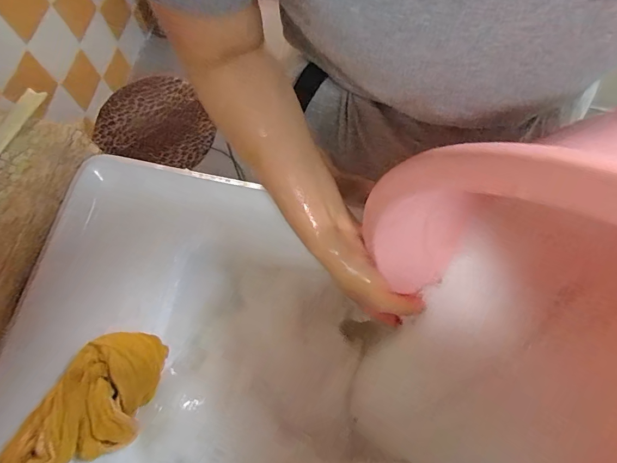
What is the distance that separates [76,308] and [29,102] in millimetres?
259

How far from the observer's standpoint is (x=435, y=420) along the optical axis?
51.2cm

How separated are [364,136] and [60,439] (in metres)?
0.400

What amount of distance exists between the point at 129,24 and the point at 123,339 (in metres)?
1.511

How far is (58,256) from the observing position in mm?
452

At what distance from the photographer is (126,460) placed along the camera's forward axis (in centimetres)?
43.2

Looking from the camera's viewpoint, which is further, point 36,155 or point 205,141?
point 205,141

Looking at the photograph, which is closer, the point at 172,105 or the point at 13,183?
the point at 13,183

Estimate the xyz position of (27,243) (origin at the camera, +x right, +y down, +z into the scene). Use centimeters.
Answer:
(-31.3, 1.3, 42.7)

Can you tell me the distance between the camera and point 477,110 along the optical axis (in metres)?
0.303

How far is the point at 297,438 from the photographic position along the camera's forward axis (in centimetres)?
49.6

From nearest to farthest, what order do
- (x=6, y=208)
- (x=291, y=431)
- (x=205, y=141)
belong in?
(x=6, y=208)
(x=291, y=431)
(x=205, y=141)

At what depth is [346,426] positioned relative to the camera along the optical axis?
51.5 cm

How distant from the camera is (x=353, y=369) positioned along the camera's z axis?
1.734 ft

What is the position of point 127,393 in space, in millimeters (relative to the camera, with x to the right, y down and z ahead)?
(-175, 155, 379)

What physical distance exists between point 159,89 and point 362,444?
0.915 m

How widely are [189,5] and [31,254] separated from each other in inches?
13.50

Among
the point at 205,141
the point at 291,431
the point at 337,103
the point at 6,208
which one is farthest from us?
the point at 205,141

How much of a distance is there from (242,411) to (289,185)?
0.286m

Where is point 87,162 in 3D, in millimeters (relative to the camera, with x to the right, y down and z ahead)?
(-282, -89, 484)

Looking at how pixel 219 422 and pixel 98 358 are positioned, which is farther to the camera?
pixel 219 422

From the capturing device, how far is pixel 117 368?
377 millimetres

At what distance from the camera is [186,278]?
486mm
